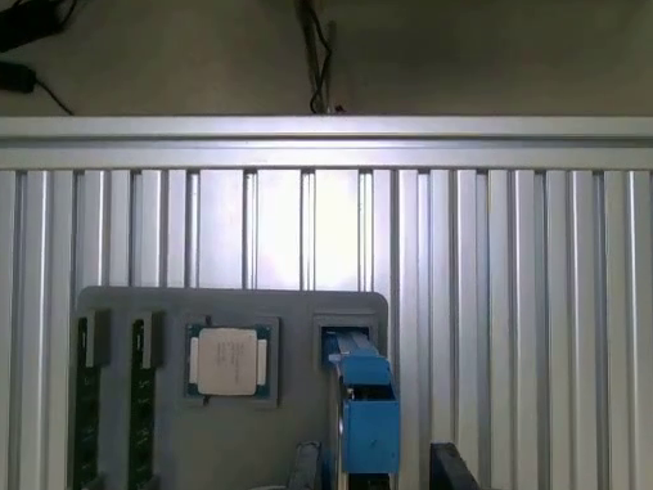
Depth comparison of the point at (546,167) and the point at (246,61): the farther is the point at (246,61).
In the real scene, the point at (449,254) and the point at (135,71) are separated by 111.5 cm, point to point.
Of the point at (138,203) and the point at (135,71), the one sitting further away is the point at (135,71).
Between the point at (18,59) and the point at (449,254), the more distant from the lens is the point at (18,59).
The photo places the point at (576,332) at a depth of 33.5 cm.
